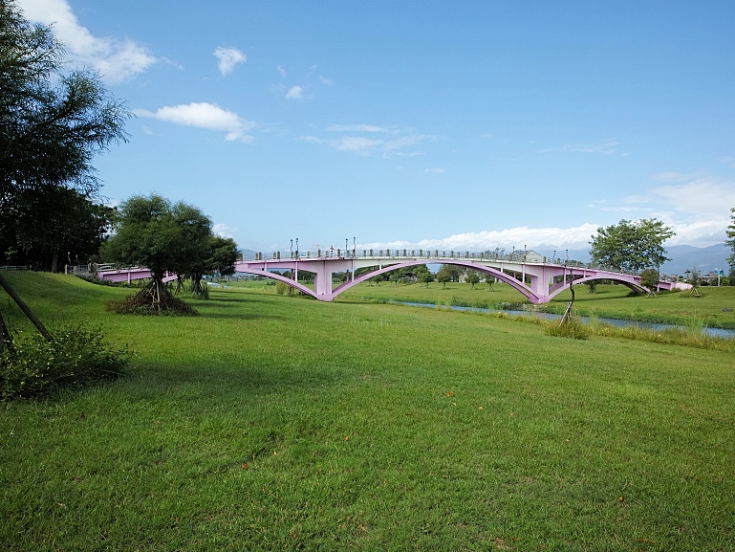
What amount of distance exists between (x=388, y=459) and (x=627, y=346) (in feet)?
50.1

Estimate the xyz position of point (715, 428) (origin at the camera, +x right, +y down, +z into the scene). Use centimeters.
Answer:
(478, 209, 635)

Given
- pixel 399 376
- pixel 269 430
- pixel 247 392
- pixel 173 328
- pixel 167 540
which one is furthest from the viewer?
pixel 173 328

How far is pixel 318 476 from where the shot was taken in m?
4.50

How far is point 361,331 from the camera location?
17.1m

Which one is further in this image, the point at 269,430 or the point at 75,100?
the point at 75,100

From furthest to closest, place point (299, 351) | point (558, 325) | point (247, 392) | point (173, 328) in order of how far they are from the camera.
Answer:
point (558, 325) → point (173, 328) → point (299, 351) → point (247, 392)

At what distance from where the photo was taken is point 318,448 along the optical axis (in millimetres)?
5180

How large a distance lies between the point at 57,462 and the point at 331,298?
47003 mm

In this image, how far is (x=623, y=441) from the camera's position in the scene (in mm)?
5662

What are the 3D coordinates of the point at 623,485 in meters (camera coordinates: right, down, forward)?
(2.45, 2.00, 4.44)

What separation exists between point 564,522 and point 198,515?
293 centimetres

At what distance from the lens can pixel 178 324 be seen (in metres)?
16.5

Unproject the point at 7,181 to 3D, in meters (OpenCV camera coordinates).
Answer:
(-5.18, -1.35, 7.26)

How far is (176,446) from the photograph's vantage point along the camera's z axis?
16.8 ft

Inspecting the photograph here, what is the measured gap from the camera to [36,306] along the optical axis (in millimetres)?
18312

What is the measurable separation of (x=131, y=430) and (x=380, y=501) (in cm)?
316

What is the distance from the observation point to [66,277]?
118 feet

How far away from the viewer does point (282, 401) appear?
6932mm

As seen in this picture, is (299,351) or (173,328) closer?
(299,351)

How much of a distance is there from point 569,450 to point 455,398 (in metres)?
2.38

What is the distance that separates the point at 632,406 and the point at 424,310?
2996 centimetres

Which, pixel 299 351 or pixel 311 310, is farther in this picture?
pixel 311 310
